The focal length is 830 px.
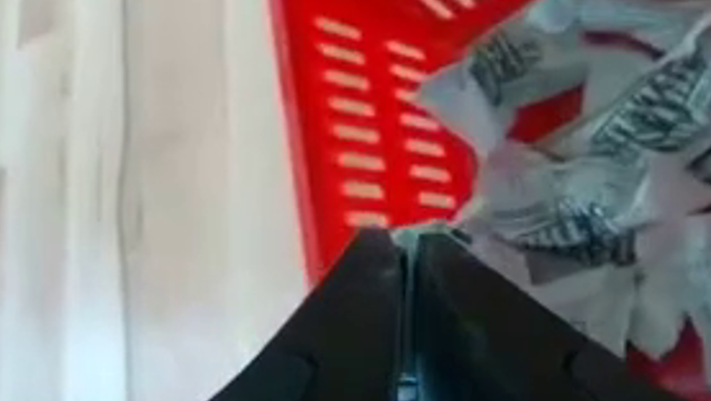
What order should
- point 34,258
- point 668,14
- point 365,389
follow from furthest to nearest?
point 34,258
point 668,14
point 365,389

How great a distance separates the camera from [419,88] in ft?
0.662

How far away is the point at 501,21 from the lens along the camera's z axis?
19.7cm

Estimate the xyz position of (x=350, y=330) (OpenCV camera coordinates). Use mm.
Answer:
(-1, 12, 78)

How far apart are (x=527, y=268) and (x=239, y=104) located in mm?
126

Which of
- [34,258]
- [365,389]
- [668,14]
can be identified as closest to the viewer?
[365,389]

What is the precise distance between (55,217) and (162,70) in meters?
0.076

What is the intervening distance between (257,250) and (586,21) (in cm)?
12.5

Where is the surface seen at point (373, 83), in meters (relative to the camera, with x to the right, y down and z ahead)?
(0.004, -0.029, 0.205)

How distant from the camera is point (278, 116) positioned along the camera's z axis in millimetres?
262

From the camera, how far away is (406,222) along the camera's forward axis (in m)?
0.197

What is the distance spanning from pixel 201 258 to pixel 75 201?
75mm

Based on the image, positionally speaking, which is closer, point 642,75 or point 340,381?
point 340,381

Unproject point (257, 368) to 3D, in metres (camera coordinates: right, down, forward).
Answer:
(-0.008, 0.014, 0.070)

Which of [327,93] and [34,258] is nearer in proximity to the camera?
[327,93]

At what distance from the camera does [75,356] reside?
304 millimetres

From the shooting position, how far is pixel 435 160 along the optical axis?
0.693ft

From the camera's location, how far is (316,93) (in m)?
0.190

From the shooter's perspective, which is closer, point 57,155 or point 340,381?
point 340,381

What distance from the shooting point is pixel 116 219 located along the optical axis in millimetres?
302

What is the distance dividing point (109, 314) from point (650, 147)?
19.9 centimetres

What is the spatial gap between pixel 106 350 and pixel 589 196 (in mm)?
190

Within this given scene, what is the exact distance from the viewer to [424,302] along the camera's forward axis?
0.092 metres
